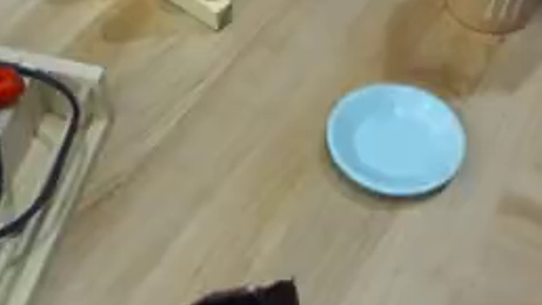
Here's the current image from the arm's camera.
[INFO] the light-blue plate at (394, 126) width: 3 in
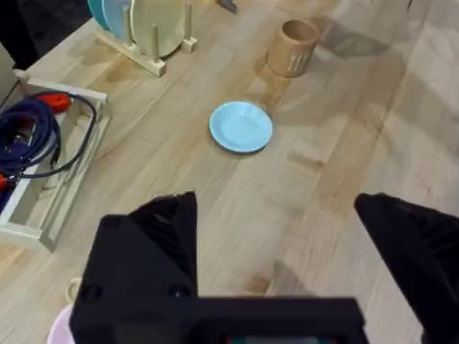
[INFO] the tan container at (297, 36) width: 2 in
